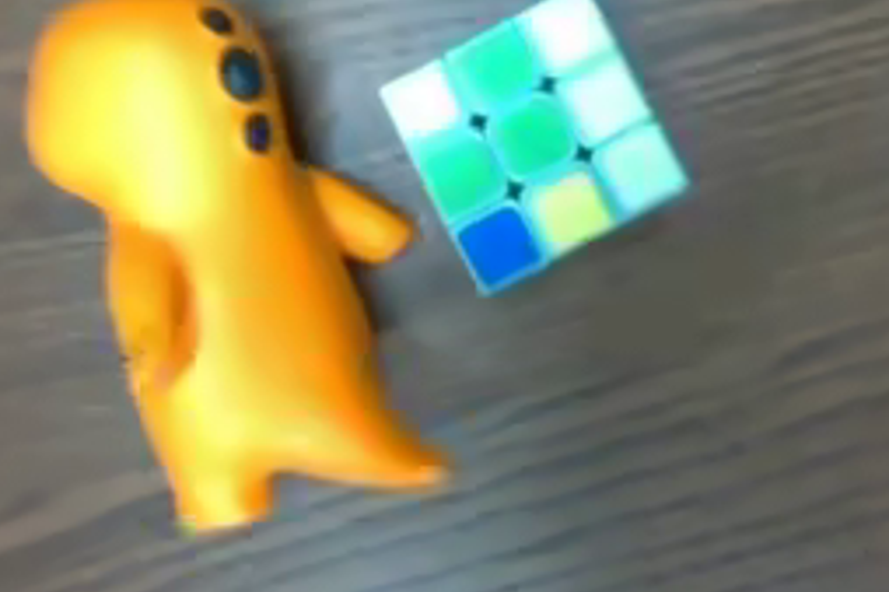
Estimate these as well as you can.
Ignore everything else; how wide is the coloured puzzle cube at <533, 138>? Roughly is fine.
5 centimetres
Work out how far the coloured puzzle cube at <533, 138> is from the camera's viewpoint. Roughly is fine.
27 centimetres
